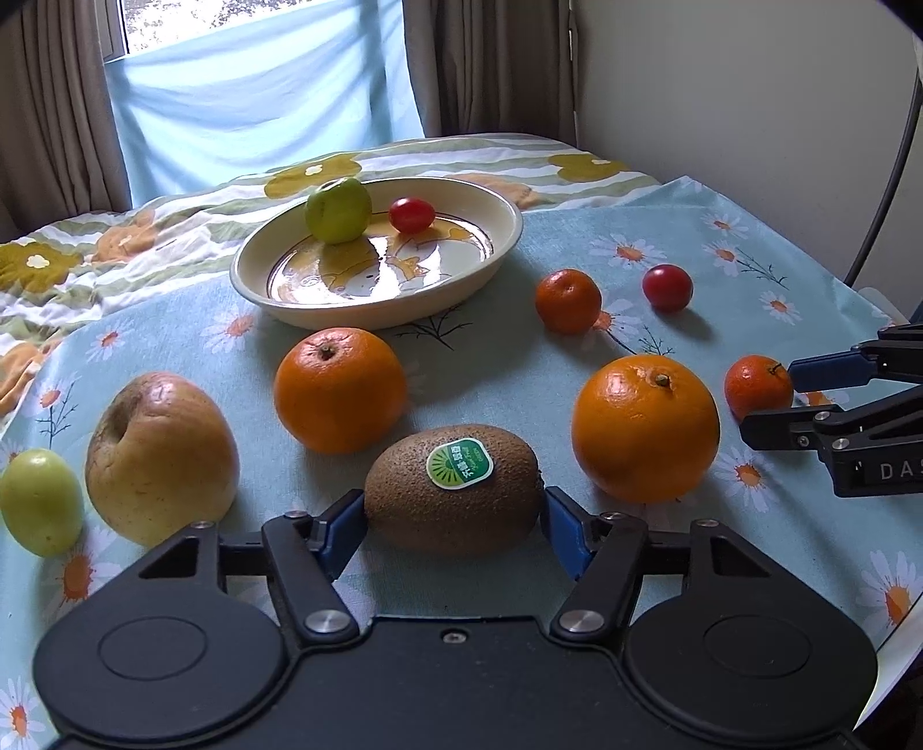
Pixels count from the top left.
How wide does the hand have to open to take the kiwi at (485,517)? Approx. 5.9 cm.
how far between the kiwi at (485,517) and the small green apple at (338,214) Approx. 24.9 cm.
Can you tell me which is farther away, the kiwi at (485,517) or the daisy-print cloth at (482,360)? The daisy-print cloth.
